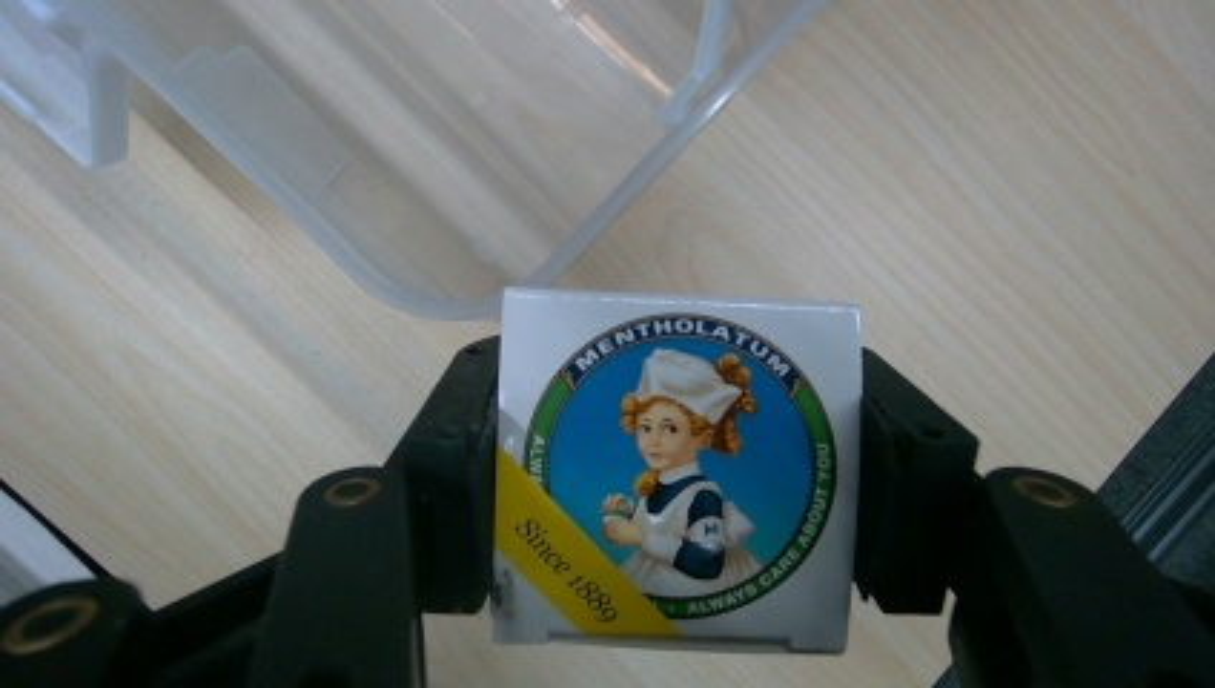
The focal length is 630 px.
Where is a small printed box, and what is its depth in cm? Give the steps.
Location: (680, 397)
Edges: (499, 464), (857, 477)
Apparent size = sqrt((857 - 499)^2 + (477 - 464)^2) = 358 px
True size: about 4.7 cm
Depth = focal length * true size / apparent size = 630 * 4.7 / 358 = 8.3 cm
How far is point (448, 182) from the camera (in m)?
0.255
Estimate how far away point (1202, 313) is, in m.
0.292
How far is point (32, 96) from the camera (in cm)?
18.6
